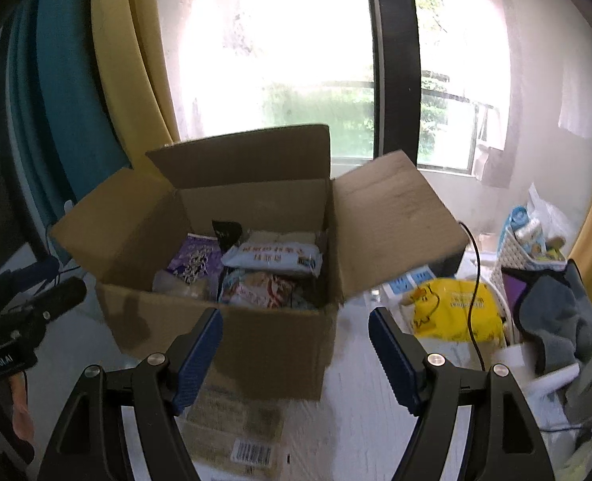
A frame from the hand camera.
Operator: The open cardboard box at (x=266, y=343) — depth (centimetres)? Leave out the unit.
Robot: 18.7
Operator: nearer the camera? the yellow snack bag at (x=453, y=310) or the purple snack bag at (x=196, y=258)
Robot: yellow snack bag
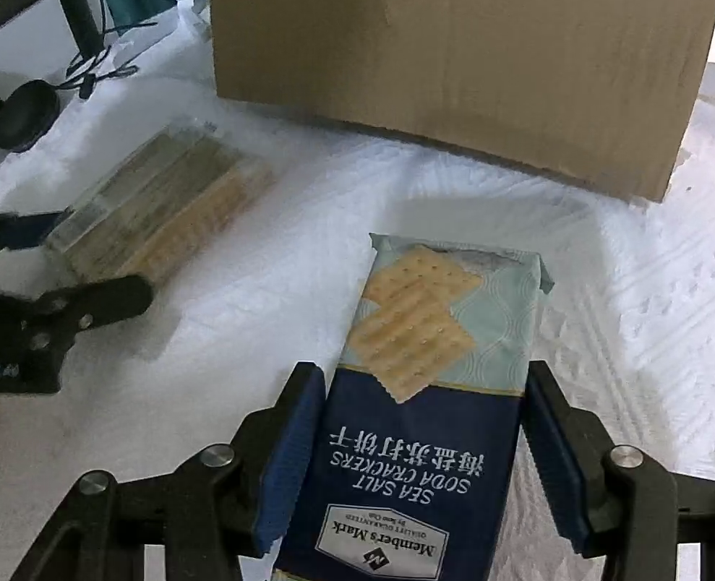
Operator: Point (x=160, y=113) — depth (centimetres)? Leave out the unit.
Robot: 30.8
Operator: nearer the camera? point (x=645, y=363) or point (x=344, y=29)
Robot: point (x=645, y=363)
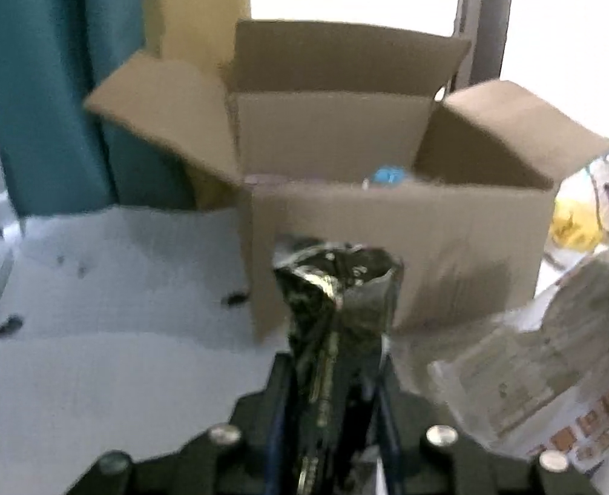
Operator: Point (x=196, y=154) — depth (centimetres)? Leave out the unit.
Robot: 21.4
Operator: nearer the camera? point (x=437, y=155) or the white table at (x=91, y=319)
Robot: white table at (x=91, y=319)
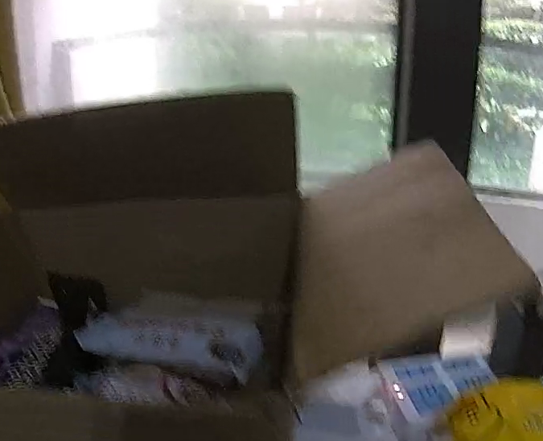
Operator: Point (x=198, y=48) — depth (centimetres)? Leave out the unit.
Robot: 47.6
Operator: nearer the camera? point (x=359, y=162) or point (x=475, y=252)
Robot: point (x=475, y=252)
